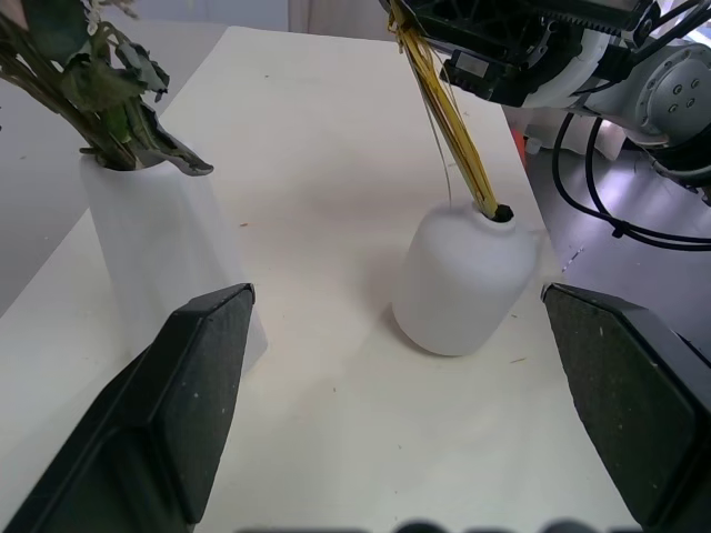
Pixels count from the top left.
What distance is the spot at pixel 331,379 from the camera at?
26.2 cm
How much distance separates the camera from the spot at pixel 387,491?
22.1 cm
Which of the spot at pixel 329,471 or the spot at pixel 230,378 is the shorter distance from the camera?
The spot at pixel 230,378
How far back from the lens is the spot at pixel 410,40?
15.9 cm
